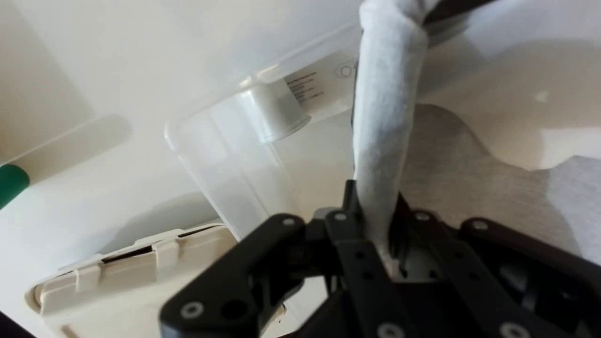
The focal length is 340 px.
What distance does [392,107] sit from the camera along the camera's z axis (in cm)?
14.0

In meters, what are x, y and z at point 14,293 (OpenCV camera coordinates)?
(-0.342, 0.145, 0.409)

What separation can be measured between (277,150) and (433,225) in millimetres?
229

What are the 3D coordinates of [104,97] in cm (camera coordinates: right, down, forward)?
(-17.9, -6.6, 31.0)

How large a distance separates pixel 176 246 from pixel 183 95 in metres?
0.143

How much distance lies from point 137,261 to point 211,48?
0.703 feet

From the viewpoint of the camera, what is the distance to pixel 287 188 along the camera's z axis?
36.0 centimetres

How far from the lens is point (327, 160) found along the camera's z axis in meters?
0.348

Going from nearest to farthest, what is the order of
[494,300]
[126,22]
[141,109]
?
[494,300], [126,22], [141,109]

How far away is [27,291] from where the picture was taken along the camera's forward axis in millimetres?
345

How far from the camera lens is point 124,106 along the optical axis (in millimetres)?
315

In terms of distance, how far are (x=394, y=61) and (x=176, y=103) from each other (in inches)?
9.36

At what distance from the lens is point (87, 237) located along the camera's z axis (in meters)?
0.378

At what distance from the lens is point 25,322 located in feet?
1.422

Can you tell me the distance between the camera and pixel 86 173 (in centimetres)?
34.3

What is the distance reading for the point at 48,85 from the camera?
0.988 feet

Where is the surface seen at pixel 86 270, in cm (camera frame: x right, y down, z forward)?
(-21.2, 9.8, 33.8)

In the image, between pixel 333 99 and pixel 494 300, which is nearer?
pixel 494 300

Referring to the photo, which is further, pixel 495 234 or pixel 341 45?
pixel 341 45

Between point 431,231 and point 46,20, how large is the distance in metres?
0.328

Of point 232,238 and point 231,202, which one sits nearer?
point 232,238

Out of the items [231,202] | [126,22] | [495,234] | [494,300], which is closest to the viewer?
[494,300]

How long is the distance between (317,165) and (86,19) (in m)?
0.234
